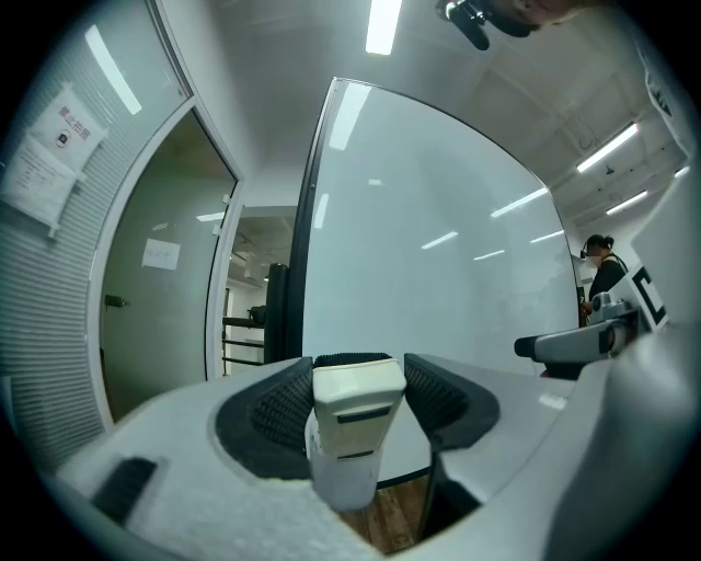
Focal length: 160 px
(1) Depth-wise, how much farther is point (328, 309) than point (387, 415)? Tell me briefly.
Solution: Point (328, 309) is farther by 10.5 cm.
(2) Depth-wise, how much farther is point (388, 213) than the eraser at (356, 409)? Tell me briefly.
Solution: Point (388, 213) is farther by 15.1 cm.
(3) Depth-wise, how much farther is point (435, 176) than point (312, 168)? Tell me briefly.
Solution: Point (435, 176) is farther by 5.3 cm.
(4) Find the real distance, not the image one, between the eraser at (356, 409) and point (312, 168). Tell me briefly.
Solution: My estimate is 27.1 cm.
